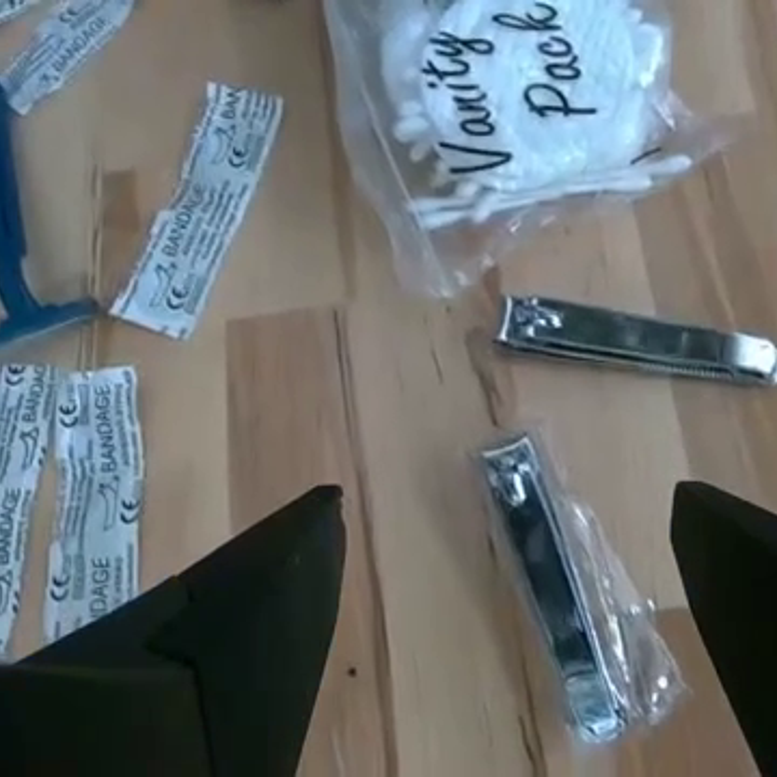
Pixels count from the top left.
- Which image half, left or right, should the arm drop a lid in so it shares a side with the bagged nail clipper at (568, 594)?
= right
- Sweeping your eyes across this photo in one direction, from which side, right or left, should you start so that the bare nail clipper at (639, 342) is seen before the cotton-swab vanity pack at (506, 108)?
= right
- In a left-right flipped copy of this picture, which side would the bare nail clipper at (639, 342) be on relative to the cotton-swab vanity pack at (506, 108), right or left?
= left
